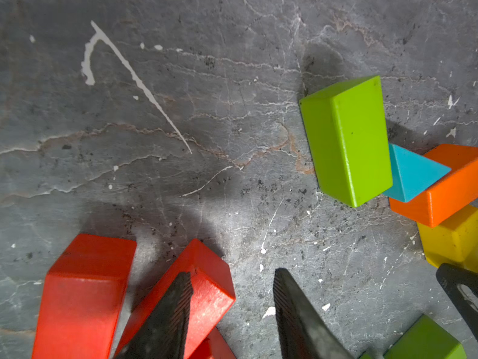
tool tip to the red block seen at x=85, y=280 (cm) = 6.2
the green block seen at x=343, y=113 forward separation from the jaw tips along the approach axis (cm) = 3.8
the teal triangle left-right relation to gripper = right
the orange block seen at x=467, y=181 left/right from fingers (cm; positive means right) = 15.8
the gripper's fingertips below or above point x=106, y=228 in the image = below
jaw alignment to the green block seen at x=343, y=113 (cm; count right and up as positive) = (5.4, 6.6)
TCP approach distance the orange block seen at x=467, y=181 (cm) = 5.6
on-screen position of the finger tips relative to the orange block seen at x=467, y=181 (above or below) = below
